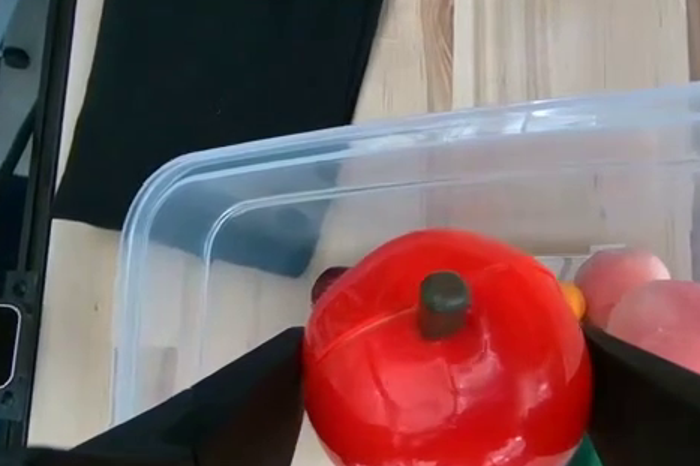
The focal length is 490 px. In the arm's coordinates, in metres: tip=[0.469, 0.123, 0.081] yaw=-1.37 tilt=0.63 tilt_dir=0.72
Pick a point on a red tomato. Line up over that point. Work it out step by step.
Red tomato: at (441, 388)
Spot straight below the gripper: (443, 346)
Error right in the picture ≈ 0.008 m
Error up in the picture ≈ -0.008 m
Picture right, in the arm's axes = (cos(yaw), sin(yaw)) = (cos(-1.37), sin(-1.37)) = (0.199, -0.980)
Picture up, in the arm's axes = (-sin(yaw), cos(yaw)) = (0.980, 0.199)
Move = error right * picture right + error up * picture up = 0.008 * (0.199, -0.980) + (-0.008) * (0.980, 0.199) = (-0.006, -0.009) m
Target = tip + move = (0.469, 0.123) + (-0.006, -0.009) = (0.463, 0.114) m
Length of the move = sqrt((-0.006)^2 + (-0.009)^2) = 0.011 m
Already lined up (within 0.02 m)? 0.011 < 0.02, so yes
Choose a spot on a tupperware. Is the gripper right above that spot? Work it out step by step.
Tupperware: at (210, 218)
Spot straight below the gripper: (443, 346)
Error right in the picture ≈ -0.079 m
Error up in the picture ≈ 0.040 m
Picture right, in the arm's axes = (cos(yaw), sin(yaw)) = (cos(-1.37), sin(-1.37)) = (0.199, -0.980)
Picture up, in the arm's axes = (-sin(yaw), cos(yaw)) = (0.980, 0.199)
Move = error right * picture right + error up * picture up = -0.079 * (0.199, -0.980) + 0.040 * (0.980, 0.199) = (0.023, 0.085) m
Target = tip + move = (0.469, 0.123) + (0.023, 0.085) = (0.492, 0.208) m
Length of the move = sqrt(0.023^2 + 0.085^2) = 0.088 m
Lined up (within 0.02 m)? 0.088 >= 0.02, so no
